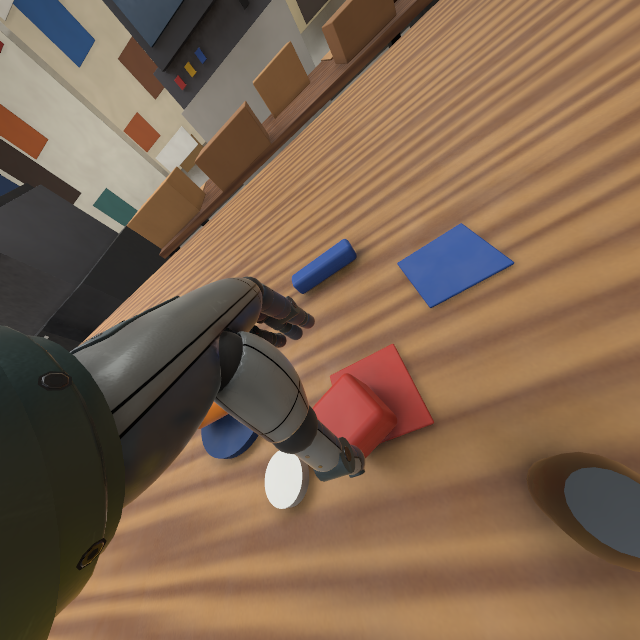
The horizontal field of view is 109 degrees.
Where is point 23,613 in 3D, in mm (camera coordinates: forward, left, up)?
(29, 38, -37)

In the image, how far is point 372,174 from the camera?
518 millimetres

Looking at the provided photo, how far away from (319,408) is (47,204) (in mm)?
4229

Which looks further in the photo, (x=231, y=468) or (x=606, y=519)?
(x=231, y=468)

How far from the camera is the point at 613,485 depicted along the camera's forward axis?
0.100 metres

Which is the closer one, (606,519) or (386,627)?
(606,519)

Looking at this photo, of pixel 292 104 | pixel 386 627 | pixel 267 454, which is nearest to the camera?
pixel 386 627

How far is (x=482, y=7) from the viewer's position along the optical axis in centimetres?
60.8

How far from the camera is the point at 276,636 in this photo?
217 millimetres

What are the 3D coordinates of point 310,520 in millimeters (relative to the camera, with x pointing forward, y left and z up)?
(249, 10, -221)

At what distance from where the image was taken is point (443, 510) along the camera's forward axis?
194 mm

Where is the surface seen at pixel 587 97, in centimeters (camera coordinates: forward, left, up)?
(30.5, -36.2, 30.1)

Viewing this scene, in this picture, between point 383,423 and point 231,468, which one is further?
point 231,468

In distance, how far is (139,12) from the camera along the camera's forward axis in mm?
1771

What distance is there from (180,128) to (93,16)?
1.249 m

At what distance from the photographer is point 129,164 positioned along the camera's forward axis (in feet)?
13.093

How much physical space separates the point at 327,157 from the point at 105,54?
16.215ft

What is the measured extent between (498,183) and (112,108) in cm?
559.1

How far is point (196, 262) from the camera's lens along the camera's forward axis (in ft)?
3.216

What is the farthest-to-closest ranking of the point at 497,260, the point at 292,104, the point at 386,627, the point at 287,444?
the point at 292,104
the point at 497,260
the point at 386,627
the point at 287,444

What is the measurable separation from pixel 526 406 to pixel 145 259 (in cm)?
395.8

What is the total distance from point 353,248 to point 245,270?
361mm

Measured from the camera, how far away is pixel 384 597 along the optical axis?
0.622ft
